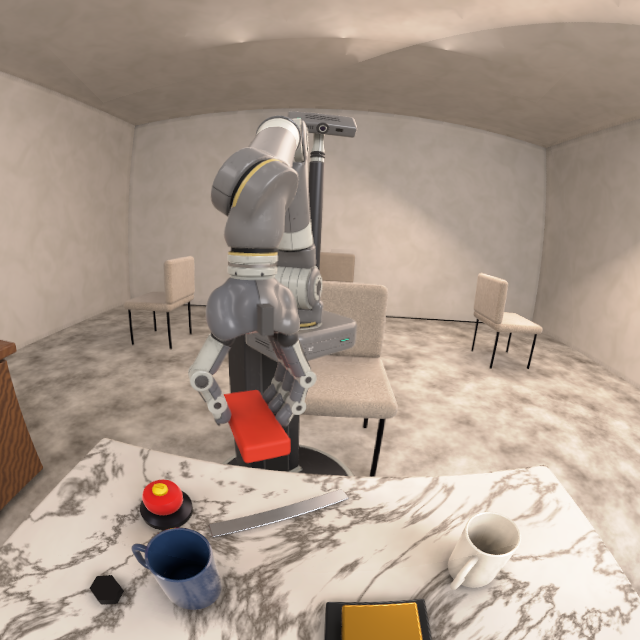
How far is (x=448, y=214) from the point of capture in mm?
4512

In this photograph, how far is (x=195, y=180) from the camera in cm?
454.0

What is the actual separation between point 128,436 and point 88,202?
382.8 cm

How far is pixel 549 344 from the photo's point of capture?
12.630 ft

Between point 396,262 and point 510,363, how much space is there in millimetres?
2320

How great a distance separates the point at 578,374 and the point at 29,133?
6.960m

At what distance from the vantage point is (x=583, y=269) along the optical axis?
348.2cm

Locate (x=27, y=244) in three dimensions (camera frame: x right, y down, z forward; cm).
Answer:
(-346.1, -89.3, 261.3)

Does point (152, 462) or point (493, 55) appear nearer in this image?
point (152, 462)

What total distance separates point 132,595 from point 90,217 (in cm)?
503.3

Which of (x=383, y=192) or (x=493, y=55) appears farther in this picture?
(x=383, y=192)

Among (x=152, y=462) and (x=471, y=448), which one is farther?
(x=471, y=448)

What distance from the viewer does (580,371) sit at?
2879 mm

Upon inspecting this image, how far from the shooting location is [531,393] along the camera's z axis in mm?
2432

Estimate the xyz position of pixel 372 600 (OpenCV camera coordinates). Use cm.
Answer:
(7.4, 39.6, 32.8)

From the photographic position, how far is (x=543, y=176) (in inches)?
165.34

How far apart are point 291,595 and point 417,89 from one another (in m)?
4.525

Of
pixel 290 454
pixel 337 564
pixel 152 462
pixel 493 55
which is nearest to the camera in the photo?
pixel 337 564

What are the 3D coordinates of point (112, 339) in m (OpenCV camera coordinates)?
(-2.431, 0.228, 3.225)

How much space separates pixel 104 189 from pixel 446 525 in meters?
5.530

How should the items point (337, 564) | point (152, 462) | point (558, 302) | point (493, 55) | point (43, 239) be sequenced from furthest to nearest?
point (558, 302) → point (43, 239) → point (493, 55) → point (152, 462) → point (337, 564)

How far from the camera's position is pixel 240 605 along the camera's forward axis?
1.012 ft

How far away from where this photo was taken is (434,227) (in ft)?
15.023
